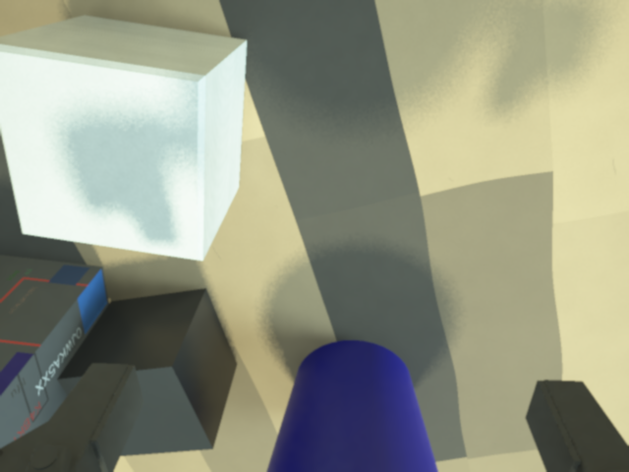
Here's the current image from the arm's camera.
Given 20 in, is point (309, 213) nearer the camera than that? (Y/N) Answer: Y.
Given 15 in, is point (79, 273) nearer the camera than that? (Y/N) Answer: Y.
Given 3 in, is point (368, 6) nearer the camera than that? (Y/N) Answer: N.
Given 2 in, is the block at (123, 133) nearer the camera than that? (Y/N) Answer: N.
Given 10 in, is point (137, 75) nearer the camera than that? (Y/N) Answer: Y.
